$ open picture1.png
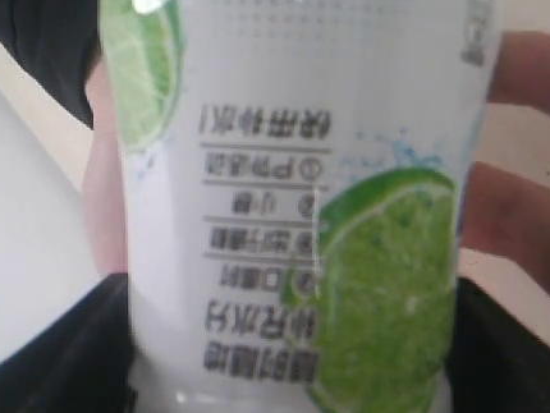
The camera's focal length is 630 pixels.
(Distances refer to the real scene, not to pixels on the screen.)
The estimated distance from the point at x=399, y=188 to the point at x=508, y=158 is 13.5 cm.
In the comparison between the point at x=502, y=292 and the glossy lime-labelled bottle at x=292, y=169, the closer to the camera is the glossy lime-labelled bottle at x=292, y=169.
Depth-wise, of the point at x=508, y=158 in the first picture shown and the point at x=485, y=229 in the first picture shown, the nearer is the point at x=485, y=229 in the first picture shown.
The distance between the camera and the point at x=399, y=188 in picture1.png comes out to 8.5 cm.
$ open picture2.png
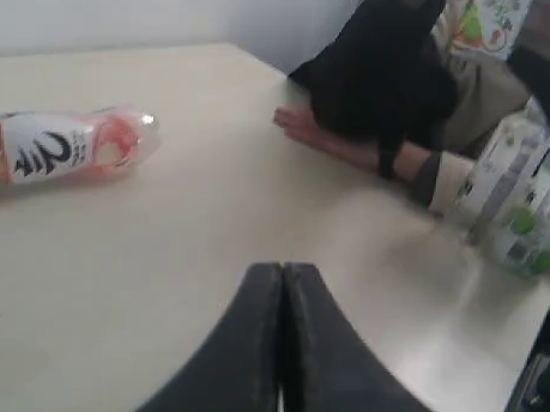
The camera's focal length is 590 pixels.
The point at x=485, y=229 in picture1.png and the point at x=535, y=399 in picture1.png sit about 6.7 cm from each other.
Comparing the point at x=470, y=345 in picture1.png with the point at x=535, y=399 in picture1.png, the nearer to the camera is the point at x=535, y=399 in picture1.png.
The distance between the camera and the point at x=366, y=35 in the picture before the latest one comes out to 8.0 cm.
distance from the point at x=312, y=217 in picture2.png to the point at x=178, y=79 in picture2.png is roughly 35.0 cm
